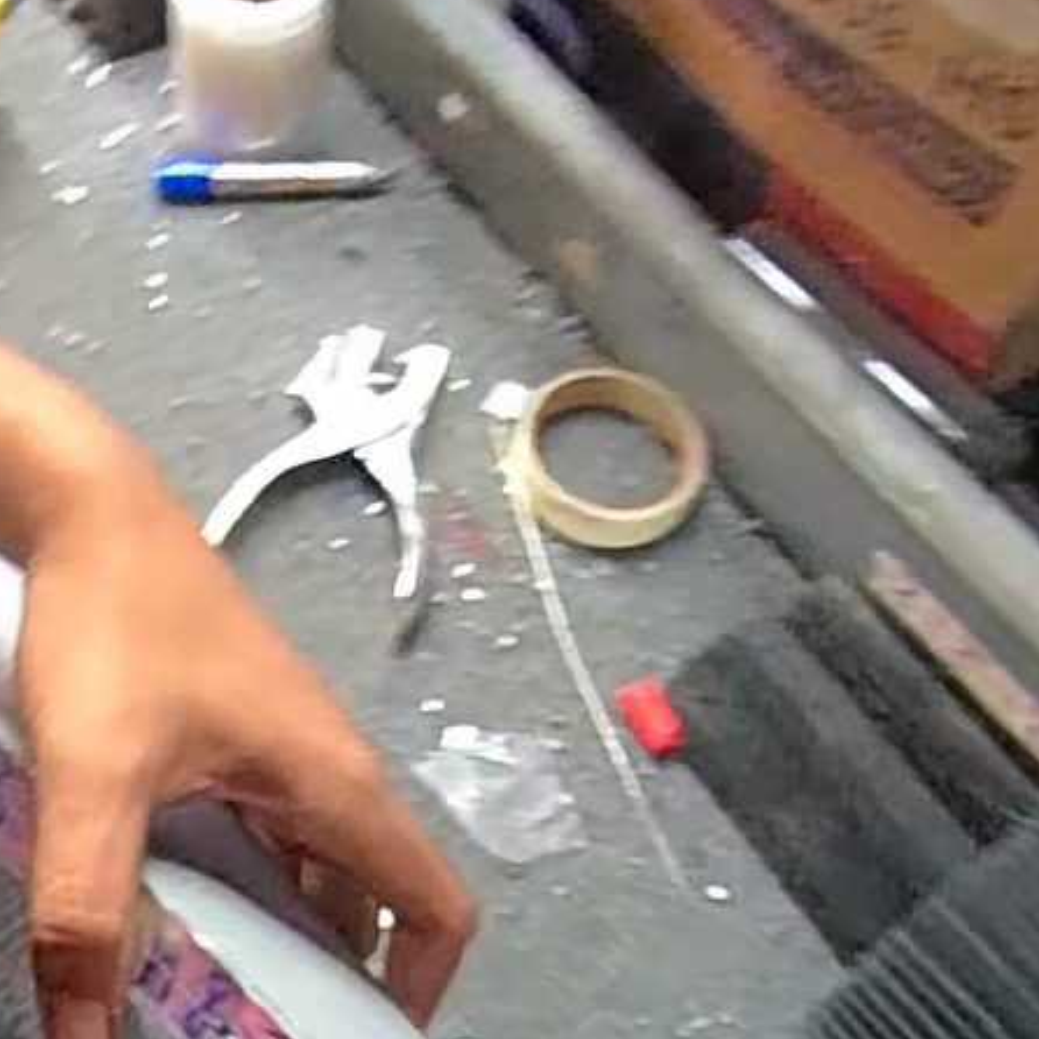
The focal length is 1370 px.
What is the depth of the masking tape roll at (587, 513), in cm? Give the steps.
Opposite edges: (503, 461), (711, 461)
Actual size parallel to the image plane ≈ 9.6 cm
Size in pixels = 711 − 503 = 208 px
Depth = focal length × actual size / size in pixels = 1370 × 9.6 / 208 = 63.2 cm
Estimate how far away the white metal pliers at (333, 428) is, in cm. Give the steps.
Opposite edges: (211, 543), (448, 350)
Actual size parallel to the image plane ≈ 14.2 cm
Size in pixels = √((448 − 211)² + (543 − 350)²) = 306 px
Depth = focal length × actual size / size in pixels = 1370 × 14.2 / 306 = 63.6 cm
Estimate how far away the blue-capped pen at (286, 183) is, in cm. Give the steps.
Opposite edges: (151, 180), (392, 180)
Actual size parallel to the image plane ≈ 12.9 cm
Size in pixels = 392 − 151 = 241 px
Depth = focal length × actual size / size in pixels = 1370 × 12.9 / 241 = 73.3 cm
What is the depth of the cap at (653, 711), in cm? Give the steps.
Opposite edges: (633, 680), (668, 755)
Actual size parallel to the image plane ≈ 3.4 cm
Size in pixels = √((668 − 633)² + (755 − 680)²) = 83 px
Depth = focal length × actual size / size in pixels = 1370 × 3.4 / 83 = 56.1 cm
